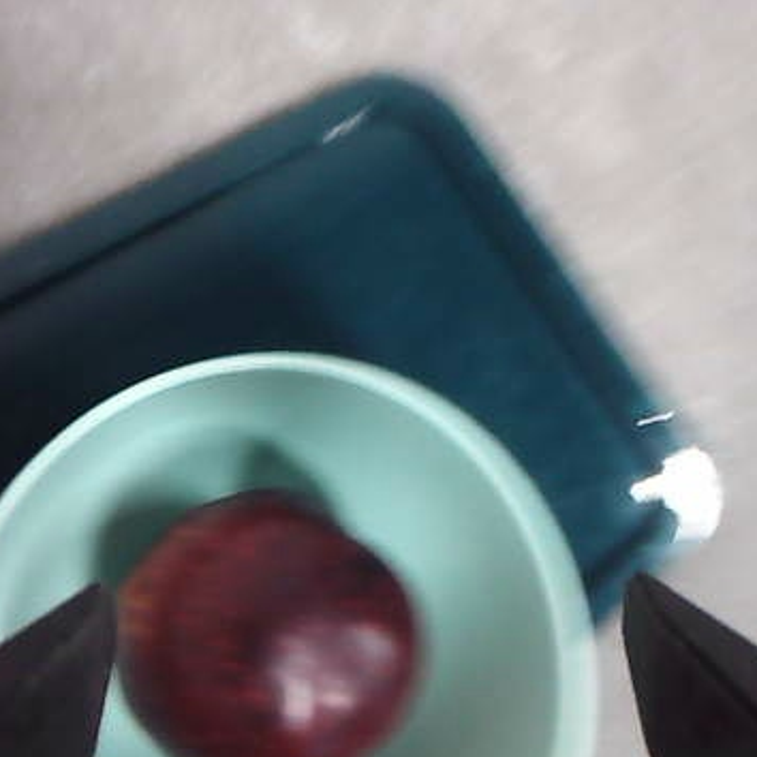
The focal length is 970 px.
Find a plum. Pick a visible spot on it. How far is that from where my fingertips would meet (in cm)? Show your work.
Where the fingertips would meet: pixel (380, 606), depth ≈ 12.3 cm
Plum: pixel (268, 640), depth ≈ 17.7 cm
Ahead = object depth - fingertip depth = 17.7 - 12.3 = 5.4 cm
Right of the fingertips ≈ -2.0 cm
Down from the fingertips ≈ 1.9 cm
Straight-line distance = sqrt(ahead^2 + right^2 + down^2) = sqrt(5.4^2 + (-2.0)^2 + 1.9^2) = 6.1 cm
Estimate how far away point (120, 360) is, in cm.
23.9
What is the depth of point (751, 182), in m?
0.324
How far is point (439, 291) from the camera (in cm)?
27.3
